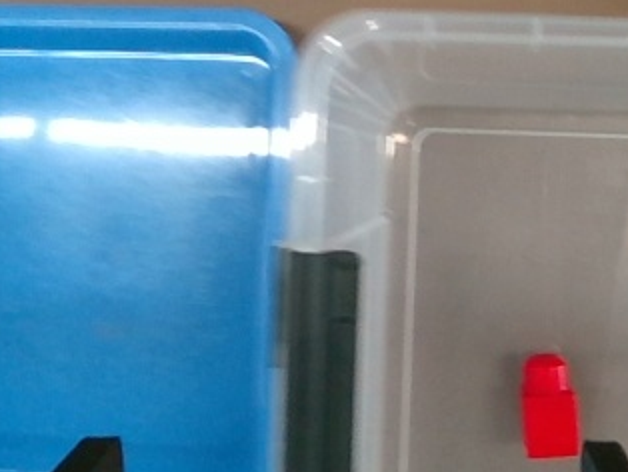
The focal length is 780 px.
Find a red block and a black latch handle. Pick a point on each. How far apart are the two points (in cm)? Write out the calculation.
Red block: at (549, 407), depth ≈ 45.5 cm
Black latch handle: at (319, 445), depth ≈ 33.0 cm
Difference across the image ≈ 12.3 cm
Depth difference = 45.5 - 33.0 = 12.5 cm
Distance = √(difference across the image² + depth difference²) = √(12.3² + 12.5²) = 17.5 cm
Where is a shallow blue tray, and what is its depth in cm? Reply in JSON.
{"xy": [85, 267], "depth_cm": 51.2}
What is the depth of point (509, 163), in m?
0.49
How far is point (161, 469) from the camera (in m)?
0.51
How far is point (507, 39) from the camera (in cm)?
31.8
